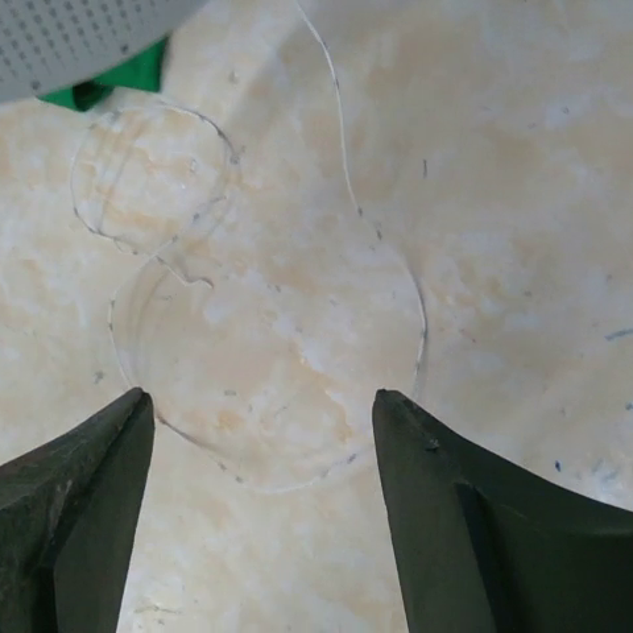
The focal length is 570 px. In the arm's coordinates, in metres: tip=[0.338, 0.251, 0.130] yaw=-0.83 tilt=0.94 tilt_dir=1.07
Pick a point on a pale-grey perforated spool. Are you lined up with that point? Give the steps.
Pale-grey perforated spool: at (45, 36)
Where the gripper would land if it went straight down: (375, 367)
Gap right in the image ~ -0.064 m
Gap up in the image ~ 0.102 m
Image right, in the arm's axes = (cos(yaw), sin(yaw)) = (cos(-0.83), sin(-0.83)) = (0.675, -0.738)
Image up, in the arm's axes = (-sin(yaw), cos(yaw)) = (0.738, 0.675)
Move = gap right * image right + gap up * image up = -0.064 * (0.675, -0.738) + 0.102 * (0.738, 0.675) = (0.032, 0.116) m
Goal = tip + move = (0.338, 0.251) + (0.032, 0.116) = (0.370, 0.367) m
Distance to move = sqrt(0.032**2 + 0.116**2) = 0.120 m
Lined up (within 0.02 m)? 0.120 >= 0.02, so no
